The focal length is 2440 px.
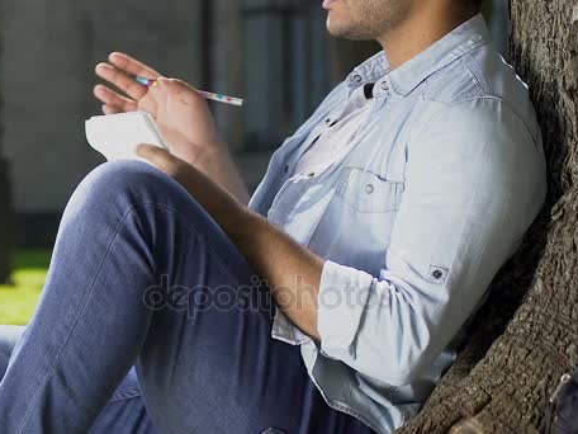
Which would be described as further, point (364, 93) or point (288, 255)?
point (364, 93)

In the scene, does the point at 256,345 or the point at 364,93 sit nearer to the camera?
the point at 256,345

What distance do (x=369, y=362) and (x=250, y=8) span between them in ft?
75.1

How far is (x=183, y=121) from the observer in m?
6.05

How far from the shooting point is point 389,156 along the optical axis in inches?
196

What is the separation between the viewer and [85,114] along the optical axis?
96.5ft

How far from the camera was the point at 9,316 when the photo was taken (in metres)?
14.8

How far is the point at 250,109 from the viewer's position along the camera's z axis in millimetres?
27654

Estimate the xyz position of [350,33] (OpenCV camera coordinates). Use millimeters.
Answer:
(137, -408, 5427)

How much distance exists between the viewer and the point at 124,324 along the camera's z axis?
4.56m

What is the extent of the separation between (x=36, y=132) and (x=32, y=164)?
0.39 meters

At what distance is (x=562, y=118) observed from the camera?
4927mm

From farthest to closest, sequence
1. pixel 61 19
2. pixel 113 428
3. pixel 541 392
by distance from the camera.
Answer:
pixel 61 19 > pixel 113 428 > pixel 541 392

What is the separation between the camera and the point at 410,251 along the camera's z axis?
457 centimetres

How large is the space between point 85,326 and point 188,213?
11.7 inches

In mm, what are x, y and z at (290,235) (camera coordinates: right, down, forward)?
(4, 40, 5305)

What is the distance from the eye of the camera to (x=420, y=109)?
194 inches

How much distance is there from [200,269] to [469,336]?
0.66 metres

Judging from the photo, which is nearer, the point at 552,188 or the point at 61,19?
the point at 552,188

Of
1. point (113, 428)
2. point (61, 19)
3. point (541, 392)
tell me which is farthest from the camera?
point (61, 19)

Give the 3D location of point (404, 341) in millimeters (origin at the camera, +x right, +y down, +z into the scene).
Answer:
(217, 233, 4553)

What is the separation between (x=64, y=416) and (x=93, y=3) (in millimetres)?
24636

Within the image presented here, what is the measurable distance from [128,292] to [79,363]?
6.5 inches
